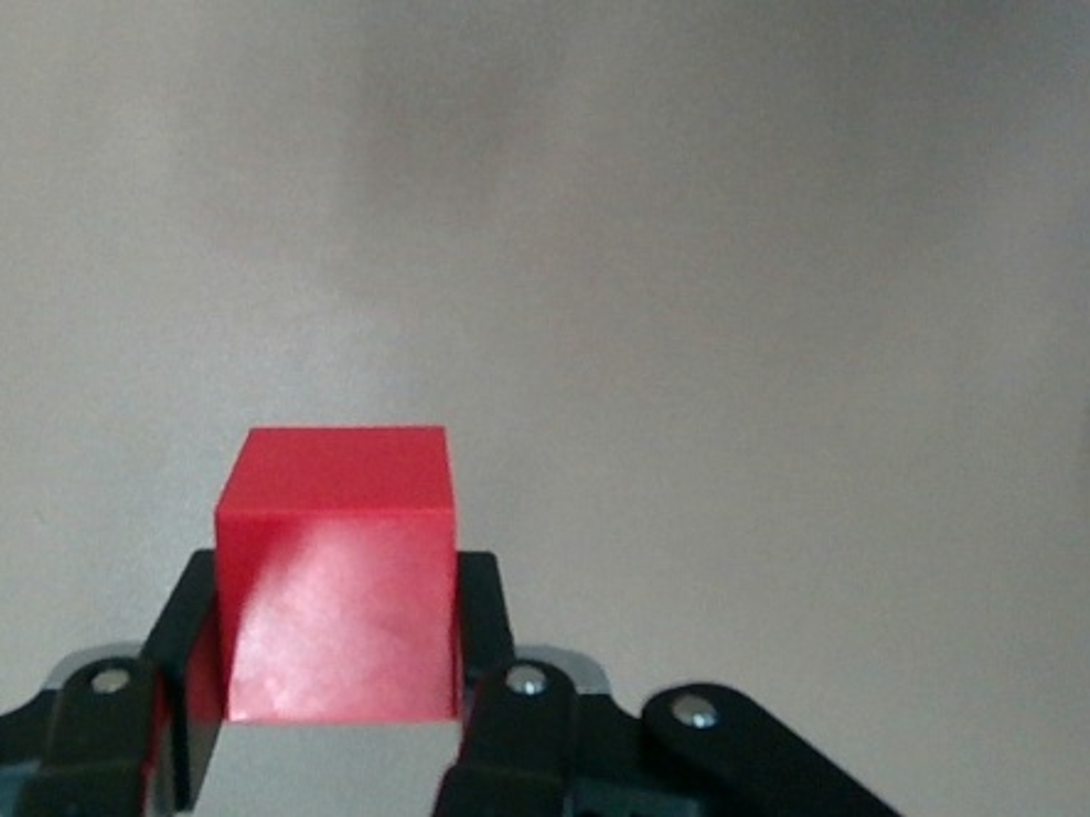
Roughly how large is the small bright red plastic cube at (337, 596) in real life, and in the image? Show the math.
True size: about 4.6 cm
Edge pixels: (337, 429), (337, 722)
Size in the image = 722 - 429 = 293 px
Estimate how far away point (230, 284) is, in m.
0.28
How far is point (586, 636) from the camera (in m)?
0.30
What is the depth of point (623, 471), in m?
0.29
